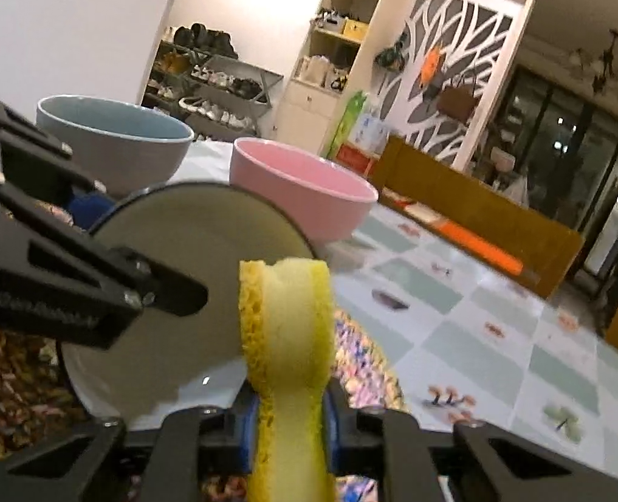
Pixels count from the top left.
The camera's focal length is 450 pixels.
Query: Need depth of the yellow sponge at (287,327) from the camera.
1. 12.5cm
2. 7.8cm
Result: 1.
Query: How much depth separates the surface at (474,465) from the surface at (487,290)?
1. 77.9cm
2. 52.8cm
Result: 2.
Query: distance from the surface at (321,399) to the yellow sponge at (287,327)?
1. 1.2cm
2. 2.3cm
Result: 2.
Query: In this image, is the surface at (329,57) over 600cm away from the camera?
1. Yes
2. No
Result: 2.
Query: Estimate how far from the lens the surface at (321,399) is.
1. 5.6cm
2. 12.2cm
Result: 2.
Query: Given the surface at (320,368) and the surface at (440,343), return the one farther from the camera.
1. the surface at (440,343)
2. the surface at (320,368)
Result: 1.
